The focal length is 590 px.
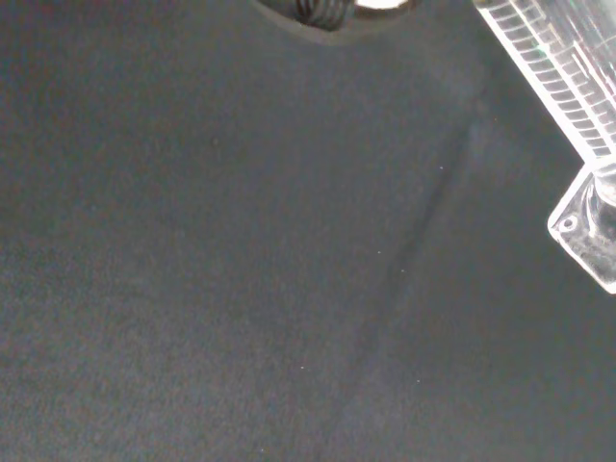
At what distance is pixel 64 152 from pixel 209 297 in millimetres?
86

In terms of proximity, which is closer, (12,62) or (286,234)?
(12,62)

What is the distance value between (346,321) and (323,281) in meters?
0.03

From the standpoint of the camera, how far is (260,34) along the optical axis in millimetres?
262

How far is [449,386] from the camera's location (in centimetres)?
33.1

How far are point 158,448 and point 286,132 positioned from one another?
0.15m

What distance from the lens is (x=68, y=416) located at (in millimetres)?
245

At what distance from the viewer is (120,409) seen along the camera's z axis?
0.832 feet

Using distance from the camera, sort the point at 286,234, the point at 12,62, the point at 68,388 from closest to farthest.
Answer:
the point at 12,62
the point at 68,388
the point at 286,234

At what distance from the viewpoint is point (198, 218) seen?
0.850 ft

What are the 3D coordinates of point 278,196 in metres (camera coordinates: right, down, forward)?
(-0.015, -0.016, 0.274)

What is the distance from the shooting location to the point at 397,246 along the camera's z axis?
306 millimetres

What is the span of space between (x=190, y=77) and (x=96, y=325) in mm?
111

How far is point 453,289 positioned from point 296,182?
4.42 inches

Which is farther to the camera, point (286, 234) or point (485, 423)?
point (485, 423)

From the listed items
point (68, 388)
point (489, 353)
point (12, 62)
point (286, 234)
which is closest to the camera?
point (12, 62)

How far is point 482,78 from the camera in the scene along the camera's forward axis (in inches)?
12.47

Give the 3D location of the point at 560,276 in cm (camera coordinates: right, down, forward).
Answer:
(15.1, 2.7, 35.9)

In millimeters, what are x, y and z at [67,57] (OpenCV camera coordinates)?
(-94, -68, 230)

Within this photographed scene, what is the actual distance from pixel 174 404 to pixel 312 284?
0.274 ft

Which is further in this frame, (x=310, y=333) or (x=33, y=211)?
(x=310, y=333)

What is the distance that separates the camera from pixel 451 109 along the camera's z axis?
1.020ft

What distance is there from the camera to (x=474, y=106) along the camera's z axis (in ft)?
1.04
